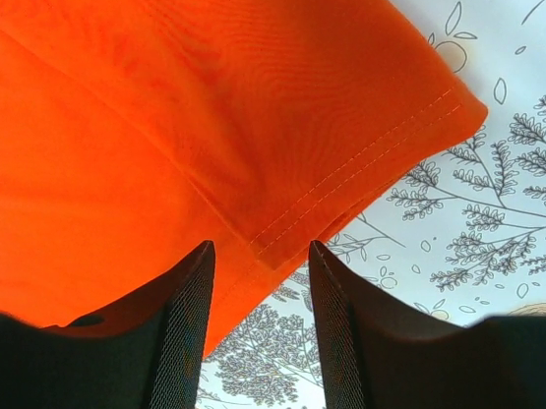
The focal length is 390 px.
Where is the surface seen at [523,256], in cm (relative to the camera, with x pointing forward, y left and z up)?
(18.4, -11.8, -2.4)

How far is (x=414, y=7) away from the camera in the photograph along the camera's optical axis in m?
0.133

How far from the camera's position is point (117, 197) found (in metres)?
0.194

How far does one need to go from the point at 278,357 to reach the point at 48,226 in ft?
0.525

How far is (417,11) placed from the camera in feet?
0.438

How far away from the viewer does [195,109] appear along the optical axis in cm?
15.6

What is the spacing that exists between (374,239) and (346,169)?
0.049m

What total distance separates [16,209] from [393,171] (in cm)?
19.7

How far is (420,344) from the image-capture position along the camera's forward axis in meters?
0.043

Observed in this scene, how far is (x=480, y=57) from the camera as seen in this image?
13.9 cm

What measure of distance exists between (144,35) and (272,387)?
235 millimetres

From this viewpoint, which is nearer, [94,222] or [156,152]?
[156,152]

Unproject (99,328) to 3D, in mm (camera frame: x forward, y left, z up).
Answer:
(66, 30, -22)

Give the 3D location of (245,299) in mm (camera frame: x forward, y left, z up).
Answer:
(217, 16, -53)

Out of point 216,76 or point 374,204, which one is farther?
point 374,204

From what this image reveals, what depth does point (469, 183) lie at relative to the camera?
167 millimetres

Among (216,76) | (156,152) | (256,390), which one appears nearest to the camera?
(216,76)

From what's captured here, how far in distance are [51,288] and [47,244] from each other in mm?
39

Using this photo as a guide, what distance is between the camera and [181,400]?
0.292 ft

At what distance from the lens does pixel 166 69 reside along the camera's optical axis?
0.148 metres

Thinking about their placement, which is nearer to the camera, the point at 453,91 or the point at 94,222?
the point at 453,91

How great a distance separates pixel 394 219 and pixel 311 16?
0.321 ft

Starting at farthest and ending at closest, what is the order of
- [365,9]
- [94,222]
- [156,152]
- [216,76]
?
[94,222]
[156,152]
[216,76]
[365,9]
